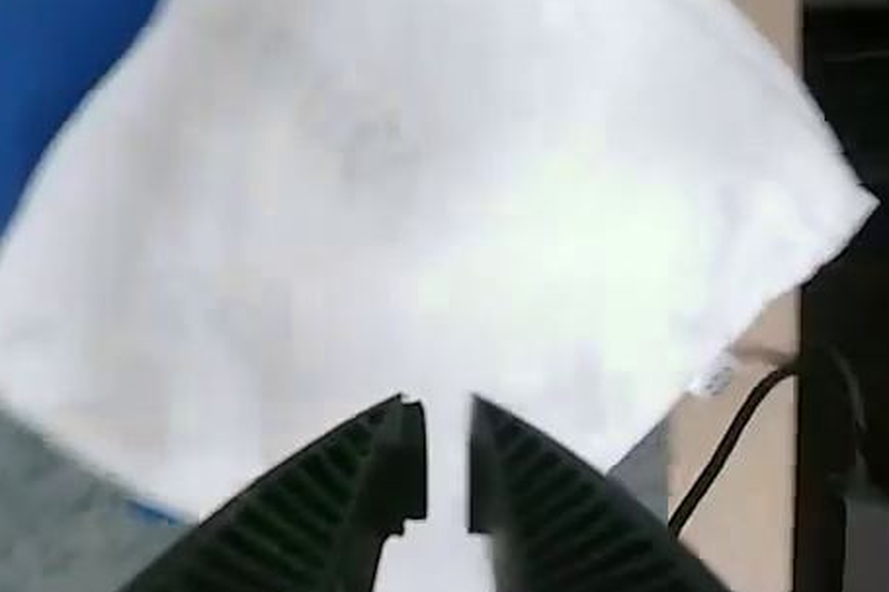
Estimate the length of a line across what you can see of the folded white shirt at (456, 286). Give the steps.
Physical span: about 18.3 cm
Opposite edges: (151, 23), (637, 443)
Span in the image = sqrt((637 - 151)^2 + (443 - 23)^2) = 642 px
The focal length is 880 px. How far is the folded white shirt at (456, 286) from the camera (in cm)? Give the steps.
Depth = focal length * physical span / span in the image = 880 * 18.3 / 642 = 25.1 cm
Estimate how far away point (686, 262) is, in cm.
25.0
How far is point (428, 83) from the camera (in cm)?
24.5
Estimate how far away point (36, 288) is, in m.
0.259
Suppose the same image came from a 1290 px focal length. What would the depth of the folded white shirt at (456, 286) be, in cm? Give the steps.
Depth = focal length * physical span / span in the image = 1290 * 18.3 / 642 = 36.8 cm
